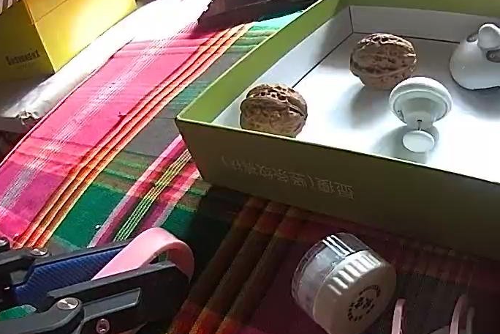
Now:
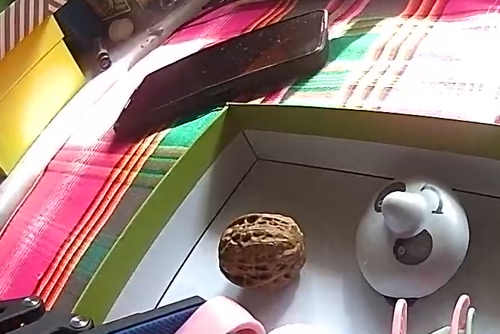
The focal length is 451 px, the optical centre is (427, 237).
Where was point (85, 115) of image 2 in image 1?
[149, 24]
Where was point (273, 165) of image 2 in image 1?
[368, 35]
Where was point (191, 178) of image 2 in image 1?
[316, 22]
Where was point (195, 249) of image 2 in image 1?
[308, 75]
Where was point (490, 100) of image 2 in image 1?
out of view
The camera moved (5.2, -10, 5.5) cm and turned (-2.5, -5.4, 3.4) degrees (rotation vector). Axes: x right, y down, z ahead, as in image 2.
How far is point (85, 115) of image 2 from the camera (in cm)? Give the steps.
Match in image 1: (149, 24)
Lens distortion: too large to triangulate
Estimated depth ≈ 30.3 cm
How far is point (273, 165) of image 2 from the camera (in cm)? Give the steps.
Match in image 1: (368, 35)
Lens distortion: too large to triangulate
Estimated depth ≈ 19.9 cm
